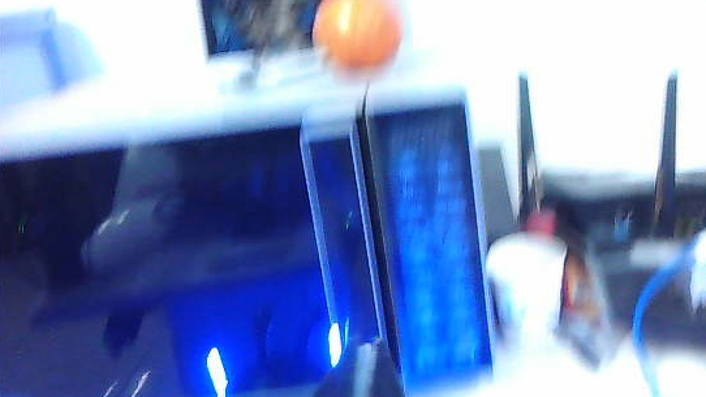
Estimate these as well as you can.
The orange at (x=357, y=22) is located 41.1 centimeters from the end effector's fingertips.
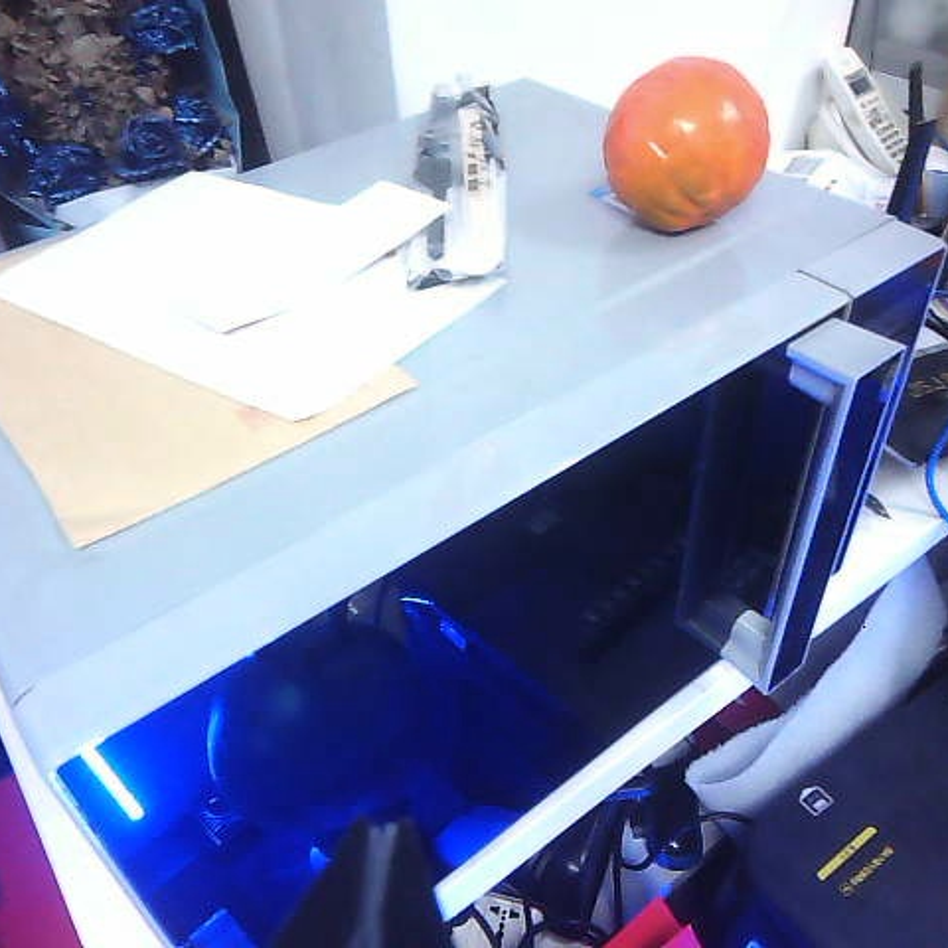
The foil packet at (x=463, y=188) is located 42.3 centimeters from the end effector's fingertips.
